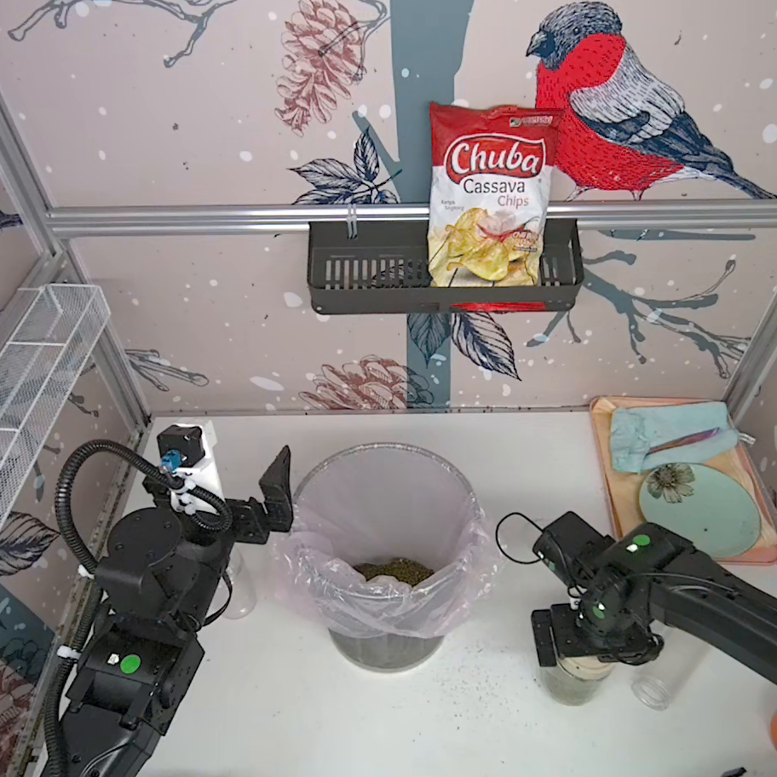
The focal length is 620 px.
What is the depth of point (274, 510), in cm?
61.2
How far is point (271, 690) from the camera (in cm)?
88.1
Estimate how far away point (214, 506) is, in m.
0.556
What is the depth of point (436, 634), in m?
0.757
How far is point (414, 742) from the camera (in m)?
0.839
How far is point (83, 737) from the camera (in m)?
0.460
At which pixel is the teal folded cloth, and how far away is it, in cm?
(647, 437), 118.7 cm
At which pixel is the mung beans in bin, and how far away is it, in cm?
(404, 570), 99.0 cm
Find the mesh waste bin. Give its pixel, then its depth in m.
(382, 653), 0.847 m
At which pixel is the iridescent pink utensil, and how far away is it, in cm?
(659, 447), 116.7 cm
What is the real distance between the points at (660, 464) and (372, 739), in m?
0.694
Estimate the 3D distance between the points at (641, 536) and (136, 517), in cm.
45.8
